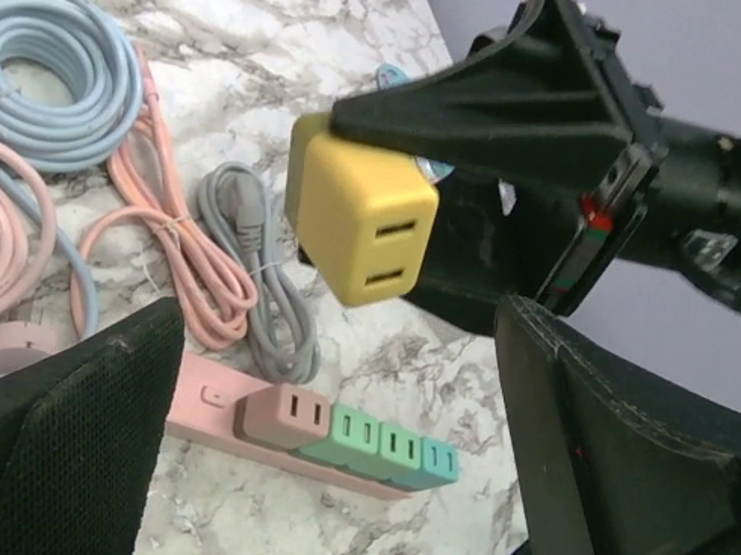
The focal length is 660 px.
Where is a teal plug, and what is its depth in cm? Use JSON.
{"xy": [437, 474], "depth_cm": 44.9}
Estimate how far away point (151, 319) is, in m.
0.127
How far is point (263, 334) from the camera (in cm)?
45.1
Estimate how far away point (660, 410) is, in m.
0.082
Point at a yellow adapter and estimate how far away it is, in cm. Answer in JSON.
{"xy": [362, 198], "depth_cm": 16.5}
